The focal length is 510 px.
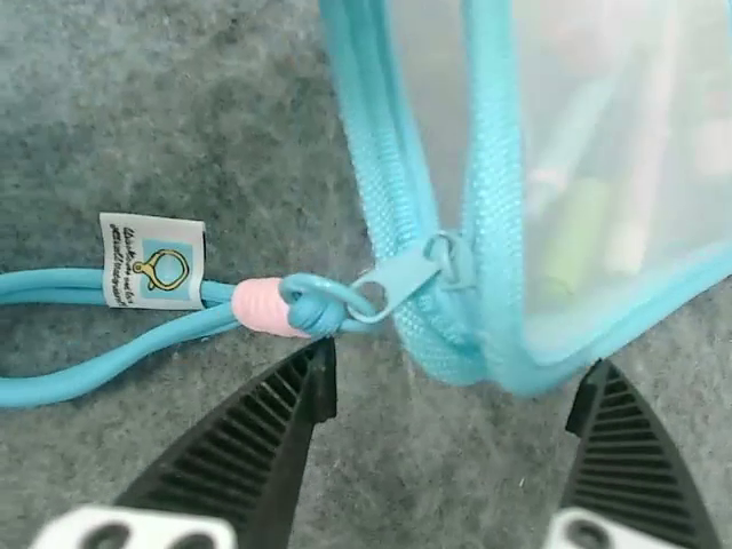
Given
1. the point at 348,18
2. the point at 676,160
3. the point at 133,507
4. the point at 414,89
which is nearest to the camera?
the point at 133,507

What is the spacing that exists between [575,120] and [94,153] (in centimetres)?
18.4

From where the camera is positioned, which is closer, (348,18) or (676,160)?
(348,18)

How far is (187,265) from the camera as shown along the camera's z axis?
168 millimetres

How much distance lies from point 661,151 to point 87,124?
8.95 inches

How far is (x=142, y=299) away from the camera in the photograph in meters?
0.163

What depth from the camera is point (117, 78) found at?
172mm

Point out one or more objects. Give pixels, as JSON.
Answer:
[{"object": "pouch", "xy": [572, 170]}, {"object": "pink bead", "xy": [262, 305]}]

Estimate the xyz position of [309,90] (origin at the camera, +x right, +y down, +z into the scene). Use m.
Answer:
(-0.025, -0.067, 0.189)

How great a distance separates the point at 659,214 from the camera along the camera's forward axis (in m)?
0.223

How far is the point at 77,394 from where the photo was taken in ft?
0.499

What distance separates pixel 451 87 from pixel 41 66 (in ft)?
0.468

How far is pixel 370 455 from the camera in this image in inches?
7.00

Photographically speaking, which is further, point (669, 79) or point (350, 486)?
point (669, 79)

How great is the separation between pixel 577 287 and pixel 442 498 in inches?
3.74

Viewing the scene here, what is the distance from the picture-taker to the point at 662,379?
0.701 feet

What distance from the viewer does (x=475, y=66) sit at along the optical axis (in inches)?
4.60

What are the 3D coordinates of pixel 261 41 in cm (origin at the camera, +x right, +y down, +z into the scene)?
(-4.2, -8.4, 18.7)
